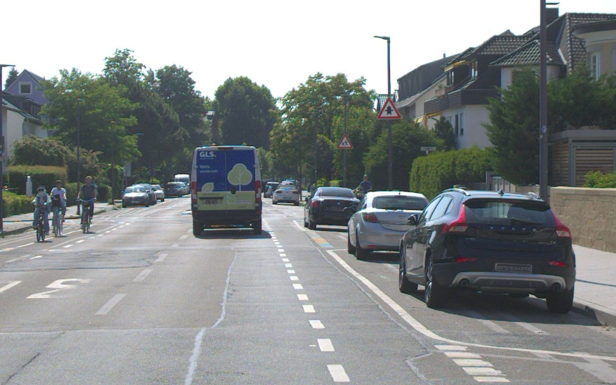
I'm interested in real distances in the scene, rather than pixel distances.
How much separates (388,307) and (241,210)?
24.5m

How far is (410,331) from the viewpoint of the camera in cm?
1545

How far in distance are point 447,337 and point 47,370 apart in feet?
14.8

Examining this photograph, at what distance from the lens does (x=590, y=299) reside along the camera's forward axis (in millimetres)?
19705

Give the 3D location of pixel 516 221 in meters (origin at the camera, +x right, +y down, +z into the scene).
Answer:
(2.46, 0.34, 17.89)

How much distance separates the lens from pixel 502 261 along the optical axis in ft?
58.1

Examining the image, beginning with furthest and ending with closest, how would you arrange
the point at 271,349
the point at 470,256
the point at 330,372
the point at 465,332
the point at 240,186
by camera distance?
the point at 240,186 > the point at 470,256 > the point at 465,332 > the point at 271,349 > the point at 330,372

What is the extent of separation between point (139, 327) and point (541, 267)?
5019 mm

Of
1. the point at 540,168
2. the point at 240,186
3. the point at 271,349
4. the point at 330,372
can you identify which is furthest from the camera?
the point at 240,186

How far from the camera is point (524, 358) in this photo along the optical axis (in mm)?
13469

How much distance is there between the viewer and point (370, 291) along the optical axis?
839 inches

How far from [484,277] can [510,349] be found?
3.64 metres

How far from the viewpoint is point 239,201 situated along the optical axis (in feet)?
140

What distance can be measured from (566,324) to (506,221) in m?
1.40

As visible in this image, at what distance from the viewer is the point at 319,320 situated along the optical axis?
55.0 ft

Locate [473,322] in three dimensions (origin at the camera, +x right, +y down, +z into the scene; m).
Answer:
(1.94, 1.50, 17.63)

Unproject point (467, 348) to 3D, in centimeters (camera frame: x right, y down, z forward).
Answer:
(150, 145, 1422)

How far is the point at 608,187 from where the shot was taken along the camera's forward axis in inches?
1351

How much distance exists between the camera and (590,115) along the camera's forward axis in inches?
1560

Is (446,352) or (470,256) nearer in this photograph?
(446,352)

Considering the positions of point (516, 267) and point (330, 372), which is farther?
point (516, 267)

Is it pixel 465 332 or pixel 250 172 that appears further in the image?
pixel 250 172

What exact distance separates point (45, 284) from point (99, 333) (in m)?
7.95
